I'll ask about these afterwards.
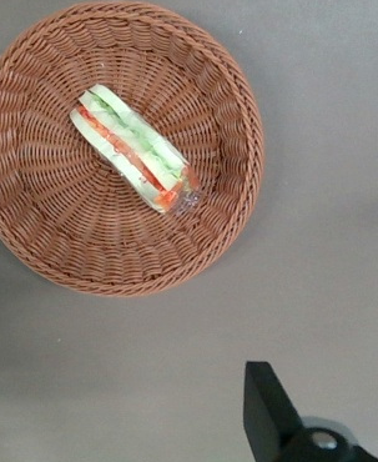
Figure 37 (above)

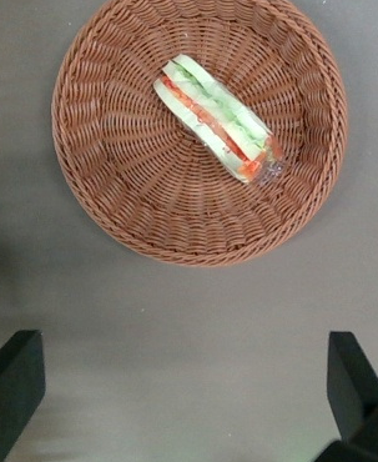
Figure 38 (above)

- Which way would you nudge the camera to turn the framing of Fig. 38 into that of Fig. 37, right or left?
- right
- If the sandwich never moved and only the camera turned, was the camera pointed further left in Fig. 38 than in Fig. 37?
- yes
